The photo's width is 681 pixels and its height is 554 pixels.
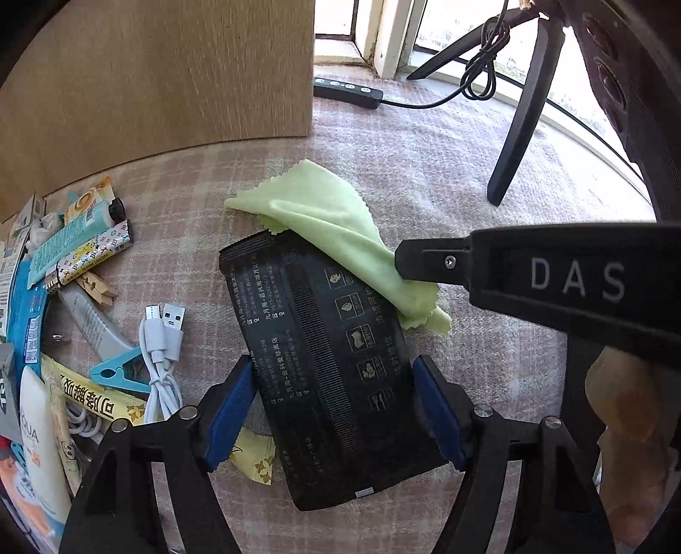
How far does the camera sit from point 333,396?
10.3cm

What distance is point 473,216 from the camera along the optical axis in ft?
0.507

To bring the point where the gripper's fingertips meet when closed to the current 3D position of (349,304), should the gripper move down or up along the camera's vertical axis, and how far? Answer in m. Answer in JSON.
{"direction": "up", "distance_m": 0.028}

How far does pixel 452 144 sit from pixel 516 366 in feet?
0.566

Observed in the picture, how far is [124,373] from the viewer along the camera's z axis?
0.318 ft

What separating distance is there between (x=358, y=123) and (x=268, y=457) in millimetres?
223

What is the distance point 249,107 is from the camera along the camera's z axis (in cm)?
13.7

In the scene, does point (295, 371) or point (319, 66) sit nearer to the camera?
point (295, 371)

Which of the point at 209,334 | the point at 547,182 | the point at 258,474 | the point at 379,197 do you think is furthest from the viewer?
the point at 547,182

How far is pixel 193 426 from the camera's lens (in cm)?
6.5

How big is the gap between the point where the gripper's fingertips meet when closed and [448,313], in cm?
6.5

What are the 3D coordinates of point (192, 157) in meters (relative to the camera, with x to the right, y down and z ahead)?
(-0.107, -0.097, 0.155)

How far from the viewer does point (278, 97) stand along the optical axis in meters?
0.133

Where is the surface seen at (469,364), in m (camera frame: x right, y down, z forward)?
(0.073, 0.042, 0.126)

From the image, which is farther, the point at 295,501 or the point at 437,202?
the point at 437,202

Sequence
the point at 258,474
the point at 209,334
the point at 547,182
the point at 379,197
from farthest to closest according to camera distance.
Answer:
the point at 547,182, the point at 379,197, the point at 209,334, the point at 258,474

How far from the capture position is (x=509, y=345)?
0.130 meters

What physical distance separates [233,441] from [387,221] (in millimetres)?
135

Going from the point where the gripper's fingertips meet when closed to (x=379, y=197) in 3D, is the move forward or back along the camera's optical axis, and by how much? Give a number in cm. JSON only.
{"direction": "forward", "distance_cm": 2.2}

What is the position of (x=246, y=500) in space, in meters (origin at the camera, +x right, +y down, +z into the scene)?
(-0.047, 0.111, 0.097)

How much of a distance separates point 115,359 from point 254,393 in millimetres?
80

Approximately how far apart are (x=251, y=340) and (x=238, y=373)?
0.018 m

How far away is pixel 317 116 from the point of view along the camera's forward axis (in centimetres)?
17.3

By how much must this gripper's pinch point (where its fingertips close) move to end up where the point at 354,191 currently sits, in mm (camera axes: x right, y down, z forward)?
(10, -87, 4)

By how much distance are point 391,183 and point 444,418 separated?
0.445ft

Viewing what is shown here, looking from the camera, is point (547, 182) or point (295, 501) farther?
point (547, 182)

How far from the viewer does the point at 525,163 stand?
182 millimetres
